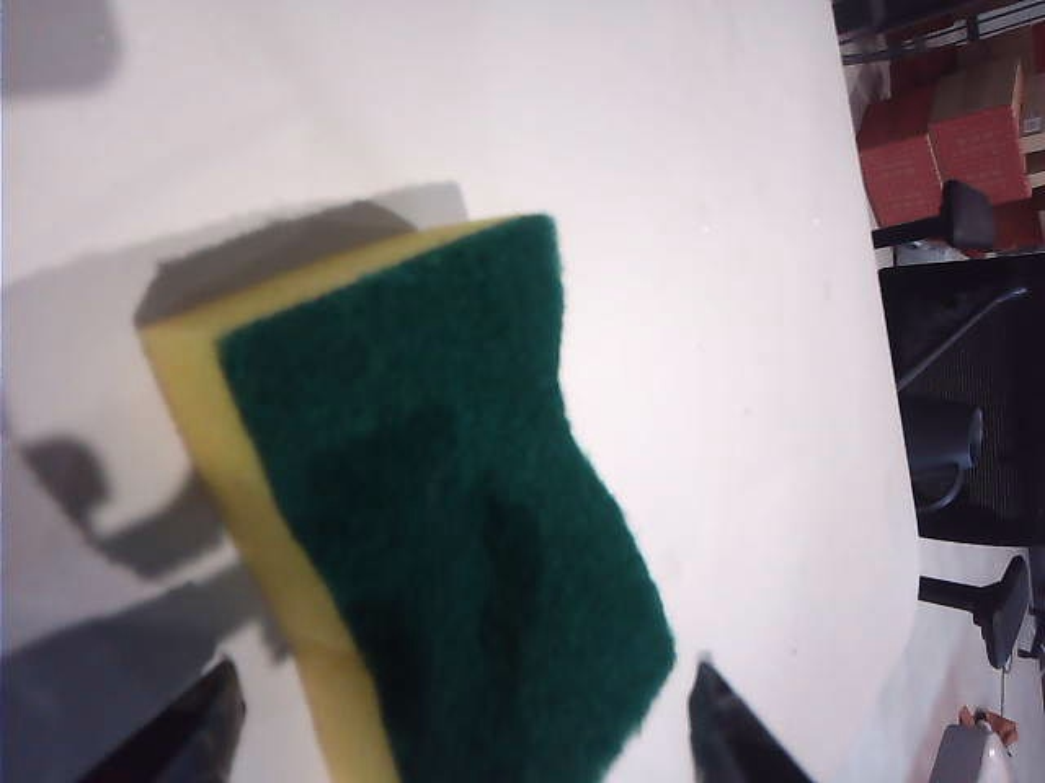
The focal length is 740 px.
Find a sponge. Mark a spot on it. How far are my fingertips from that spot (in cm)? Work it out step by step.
Where the fingertips would meet: pixel (464, 690), depth ~ 9.5 cm
Sponge: pixel (444, 558), depth ~ 11.6 cm
Ahead = object depth - fingertip depth = 11.6 - 9.5 = 2.1 cm
Right of the fingertips ~ -0.5 cm
Down from the fingertips ~ -1.2 cm
Distance = sqrt(ahead**2 + right**2 + down**2) = sqrt(2.1**2 + (-0.5)**2 + (-1.2)**2) = 2.5 cm
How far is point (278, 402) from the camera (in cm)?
9.6
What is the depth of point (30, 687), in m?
0.096
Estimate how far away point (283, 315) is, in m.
0.096
